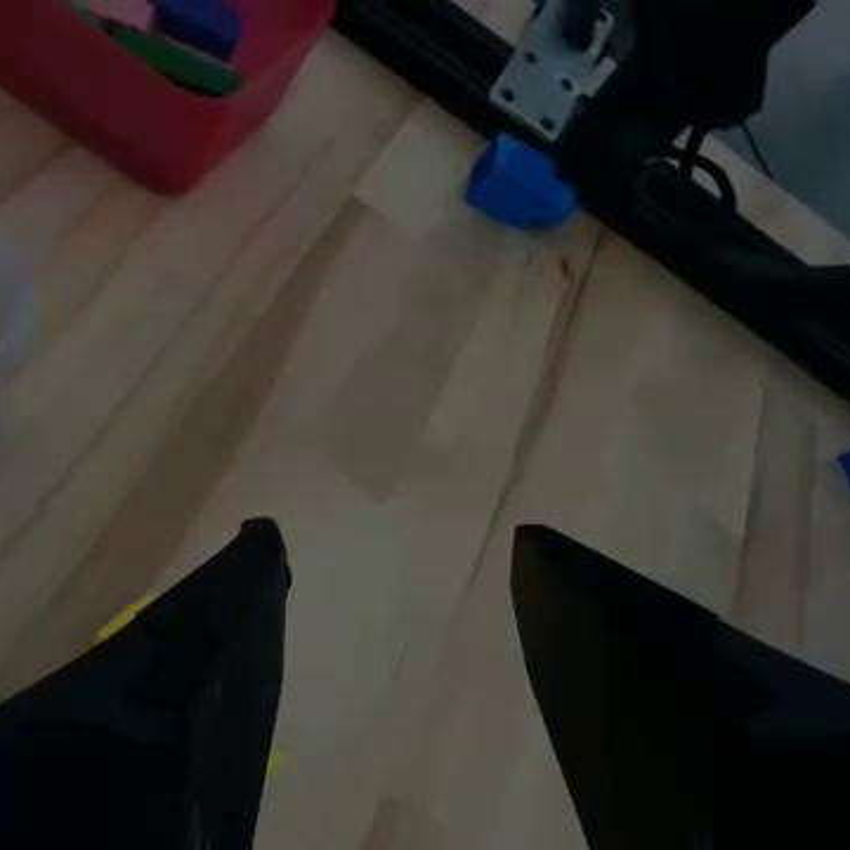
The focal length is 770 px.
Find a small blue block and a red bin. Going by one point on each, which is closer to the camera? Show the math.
Small blue block: at (520, 197), depth ≈ 43.3 cm
Red bin: at (164, 131), depth ≈ 32.5 cm
Depths: 32.5 < 43.3
Answer: red bin
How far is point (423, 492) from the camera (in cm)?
34.2
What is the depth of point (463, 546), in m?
0.337
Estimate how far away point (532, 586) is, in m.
0.100
